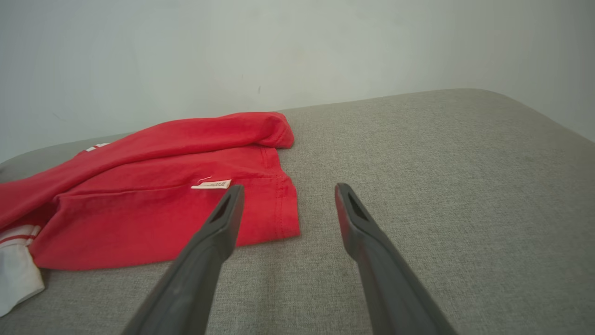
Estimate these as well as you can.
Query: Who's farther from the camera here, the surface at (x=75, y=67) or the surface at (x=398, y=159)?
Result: The surface at (x=75, y=67).
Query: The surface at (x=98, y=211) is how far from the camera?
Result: 18.2 cm.
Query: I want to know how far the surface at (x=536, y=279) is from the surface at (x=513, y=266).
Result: 1.2 cm.
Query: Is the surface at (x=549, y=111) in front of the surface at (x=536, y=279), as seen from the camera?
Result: Nope.
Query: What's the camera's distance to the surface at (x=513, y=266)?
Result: 13.9 cm.
